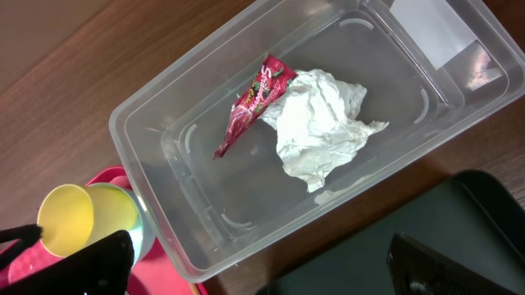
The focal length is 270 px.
The yellow cup at (x=84, y=212) is out of line with the gripper, and to fix that it must be moved in the image to the right.
Measured along the camera's axes, the move that sends the small red foil wrapper at (x=276, y=74) to where the yellow cup at (x=84, y=212) is comes to 8.1in left, 5.9in down and 0.4in back.
